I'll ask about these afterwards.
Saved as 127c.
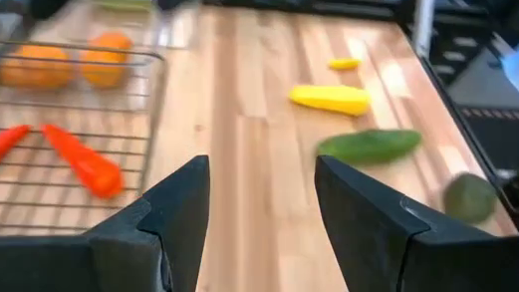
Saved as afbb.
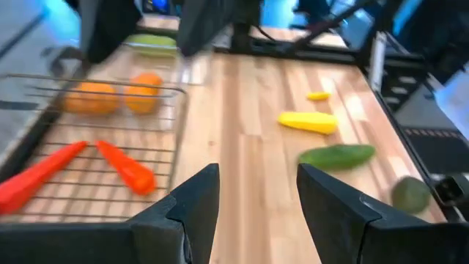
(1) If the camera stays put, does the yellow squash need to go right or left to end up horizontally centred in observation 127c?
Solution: left
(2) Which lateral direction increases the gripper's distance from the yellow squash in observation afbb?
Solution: left
